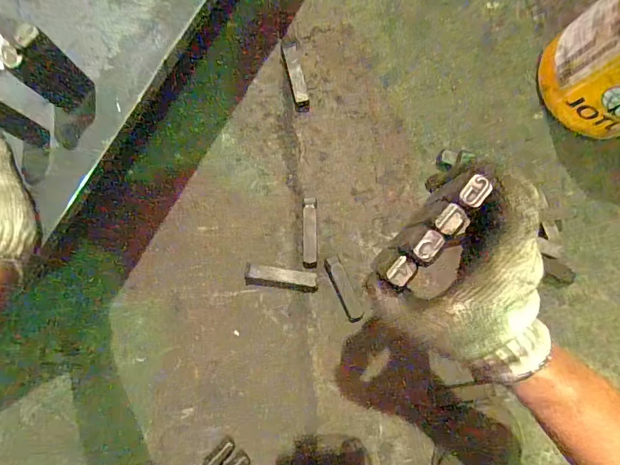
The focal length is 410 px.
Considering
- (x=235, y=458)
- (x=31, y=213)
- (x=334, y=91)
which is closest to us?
(x=31, y=213)

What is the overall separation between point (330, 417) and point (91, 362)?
0.313 metres

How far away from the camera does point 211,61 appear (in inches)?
21.21

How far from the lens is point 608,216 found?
57.6cm

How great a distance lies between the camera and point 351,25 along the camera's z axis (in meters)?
0.574

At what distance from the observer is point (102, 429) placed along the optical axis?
50.9 centimetres

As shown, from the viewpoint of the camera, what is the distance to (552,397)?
280 millimetres

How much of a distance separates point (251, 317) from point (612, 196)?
55.3cm

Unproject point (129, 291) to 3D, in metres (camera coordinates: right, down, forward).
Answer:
(-0.231, 0.076, 0.520)

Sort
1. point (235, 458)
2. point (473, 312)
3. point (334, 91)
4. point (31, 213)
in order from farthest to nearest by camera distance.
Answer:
1. point (334, 91)
2. point (235, 458)
3. point (31, 213)
4. point (473, 312)

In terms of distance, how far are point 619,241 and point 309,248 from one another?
1.454 feet

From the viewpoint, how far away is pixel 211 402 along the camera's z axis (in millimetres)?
518

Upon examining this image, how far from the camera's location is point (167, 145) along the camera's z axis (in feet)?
1.726

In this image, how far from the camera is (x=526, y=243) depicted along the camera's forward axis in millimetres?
238

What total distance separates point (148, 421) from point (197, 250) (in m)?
0.222

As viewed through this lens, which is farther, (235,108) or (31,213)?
(235,108)

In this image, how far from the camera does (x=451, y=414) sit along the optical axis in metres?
0.525

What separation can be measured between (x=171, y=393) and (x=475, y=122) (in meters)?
0.550

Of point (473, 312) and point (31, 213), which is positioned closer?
point (473, 312)

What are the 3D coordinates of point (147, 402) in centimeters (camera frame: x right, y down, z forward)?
(-20.5, 21.4, 51.2)

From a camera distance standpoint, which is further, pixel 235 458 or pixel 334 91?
pixel 334 91

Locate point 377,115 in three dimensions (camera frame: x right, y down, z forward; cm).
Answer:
(9.5, -16.4, 56.9)

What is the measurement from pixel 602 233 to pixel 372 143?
13.77 inches
